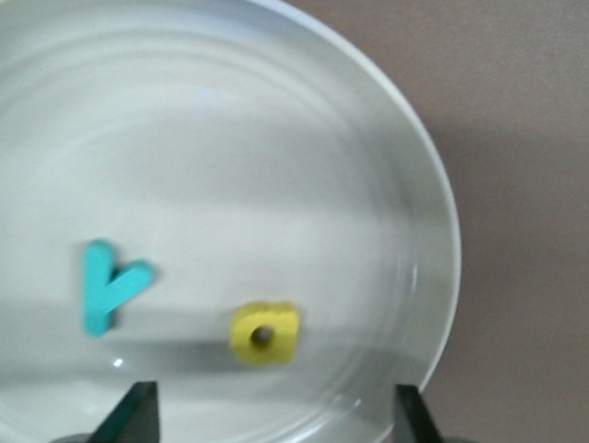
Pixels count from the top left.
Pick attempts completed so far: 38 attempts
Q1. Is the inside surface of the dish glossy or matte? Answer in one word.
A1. Glossy

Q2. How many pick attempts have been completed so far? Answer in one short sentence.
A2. So far, 38 pick attempts have been completed.

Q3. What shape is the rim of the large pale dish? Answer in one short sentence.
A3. The rim of the dish is round.

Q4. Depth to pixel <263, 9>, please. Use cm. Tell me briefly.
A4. Maybe 13.4 centimetres.

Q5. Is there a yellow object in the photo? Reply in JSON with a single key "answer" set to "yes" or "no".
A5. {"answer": "yes"}

